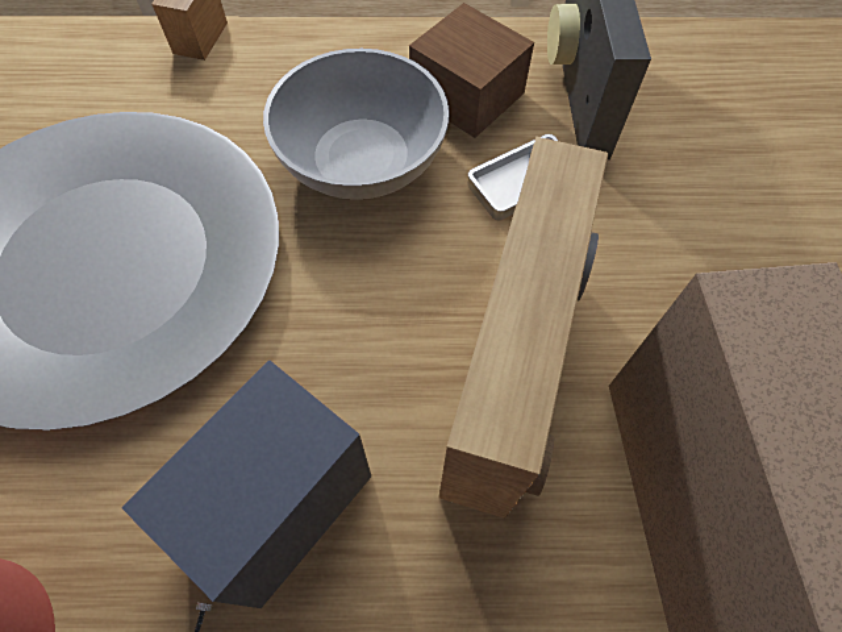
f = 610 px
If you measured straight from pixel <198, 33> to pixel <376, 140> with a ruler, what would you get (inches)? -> ~6.3 in.
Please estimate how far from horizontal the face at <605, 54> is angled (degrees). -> ~89°.
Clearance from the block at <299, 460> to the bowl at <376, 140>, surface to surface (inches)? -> ~5.1 in.
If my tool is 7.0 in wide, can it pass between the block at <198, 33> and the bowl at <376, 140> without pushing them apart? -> No.
